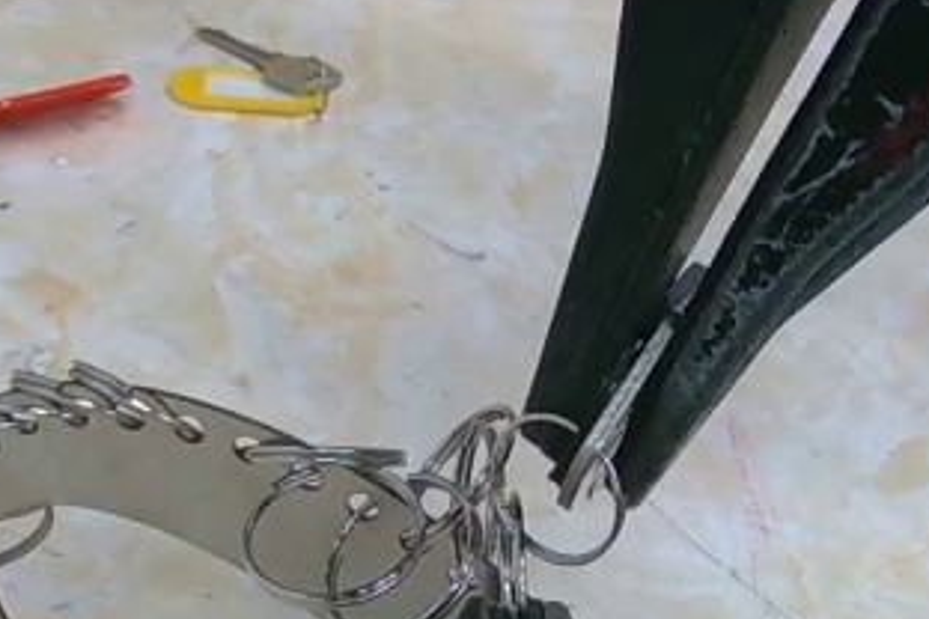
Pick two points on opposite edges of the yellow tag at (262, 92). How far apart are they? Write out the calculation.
True size ≈ 5.0 cm
Edge pixels: (168, 85), (325, 97)
Size in pixels = √((325 − 168)² + (97 − 85)²) = 157 px
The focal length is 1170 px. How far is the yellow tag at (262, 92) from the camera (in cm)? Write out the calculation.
Depth = focal length × true size ÷ size in pixels = 1170 × 5.0 ÷ 157 = 37.3 cm
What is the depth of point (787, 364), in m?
0.341
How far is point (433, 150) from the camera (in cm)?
37.7
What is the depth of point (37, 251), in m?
0.312
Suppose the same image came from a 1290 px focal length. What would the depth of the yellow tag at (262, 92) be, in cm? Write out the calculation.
Depth = focal length × true size ÷ size in pixels = 1290 × 5.0 ÷ 157 = 41.1 cm
